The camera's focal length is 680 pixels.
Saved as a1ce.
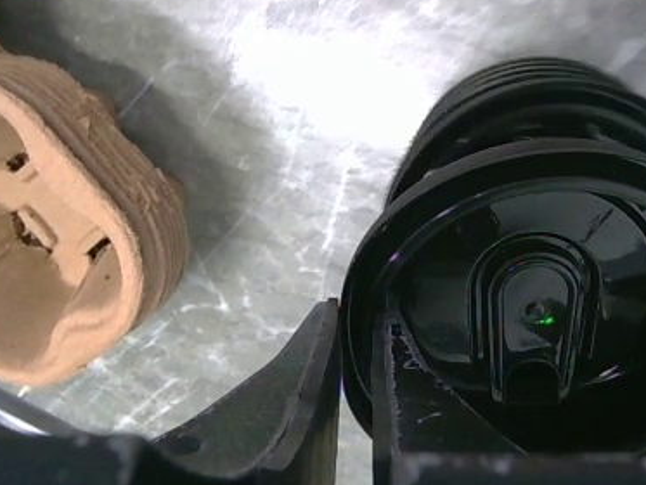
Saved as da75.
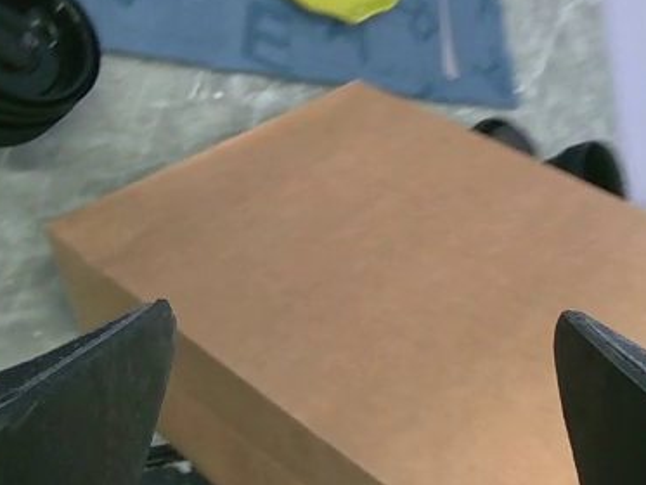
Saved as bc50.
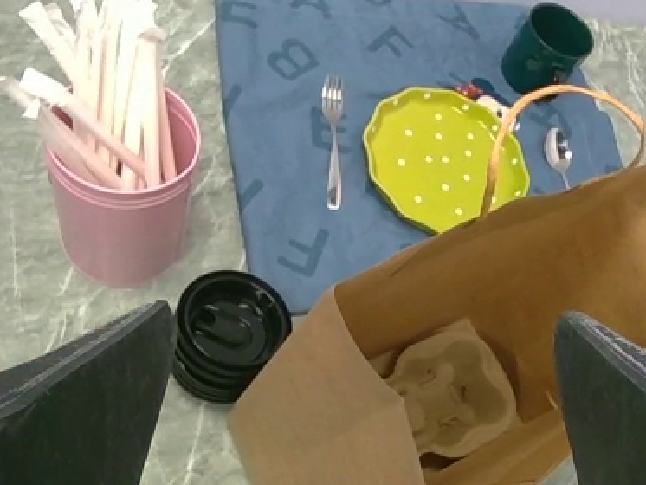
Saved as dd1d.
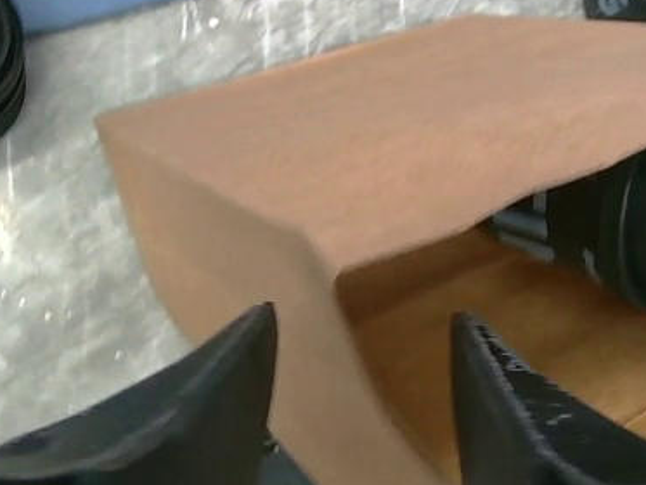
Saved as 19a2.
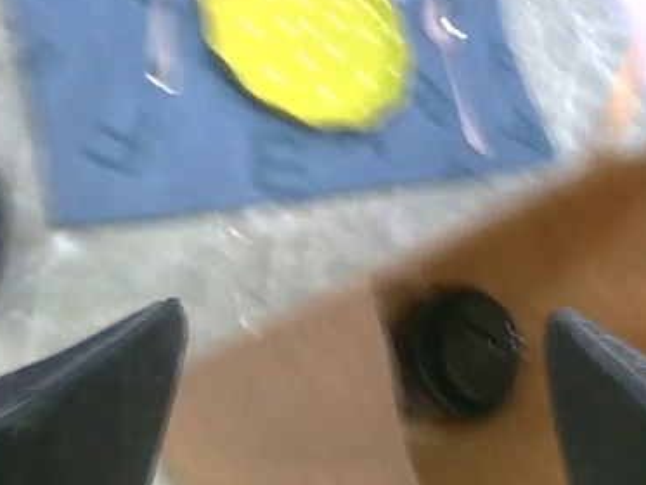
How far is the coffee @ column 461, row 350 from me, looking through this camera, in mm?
427 mm
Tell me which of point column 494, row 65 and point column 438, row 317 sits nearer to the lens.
Point column 438, row 317
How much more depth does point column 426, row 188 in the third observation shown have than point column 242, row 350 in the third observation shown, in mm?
189 mm
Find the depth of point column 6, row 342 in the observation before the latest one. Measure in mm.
392 mm
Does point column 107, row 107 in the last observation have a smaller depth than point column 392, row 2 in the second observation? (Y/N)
Y
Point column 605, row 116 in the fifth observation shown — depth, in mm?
778 mm
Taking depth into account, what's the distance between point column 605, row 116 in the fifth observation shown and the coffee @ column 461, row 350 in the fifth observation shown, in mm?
483 mm
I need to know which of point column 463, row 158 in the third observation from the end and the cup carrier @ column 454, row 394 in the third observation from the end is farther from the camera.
Point column 463, row 158 in the third observation from the end
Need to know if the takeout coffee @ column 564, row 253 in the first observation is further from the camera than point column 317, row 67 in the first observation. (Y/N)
N
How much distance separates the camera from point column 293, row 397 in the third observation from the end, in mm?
391 mm
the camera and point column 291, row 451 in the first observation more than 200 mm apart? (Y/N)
N
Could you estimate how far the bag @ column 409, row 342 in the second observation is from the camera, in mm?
318 mm
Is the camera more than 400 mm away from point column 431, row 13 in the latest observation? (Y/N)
Y
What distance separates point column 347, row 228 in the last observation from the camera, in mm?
571 mm
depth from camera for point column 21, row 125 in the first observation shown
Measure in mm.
218 mm
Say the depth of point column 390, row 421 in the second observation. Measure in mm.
283 mm
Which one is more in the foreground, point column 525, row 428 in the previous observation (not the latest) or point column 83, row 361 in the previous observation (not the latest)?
Point column 525, row 428 in the previous observation (not the latest)
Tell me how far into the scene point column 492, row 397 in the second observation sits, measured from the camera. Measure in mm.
293 mm
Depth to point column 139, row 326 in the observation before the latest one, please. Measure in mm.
416 mm
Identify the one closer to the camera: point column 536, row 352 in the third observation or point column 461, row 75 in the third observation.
Point column 536, row 352 in the third observation
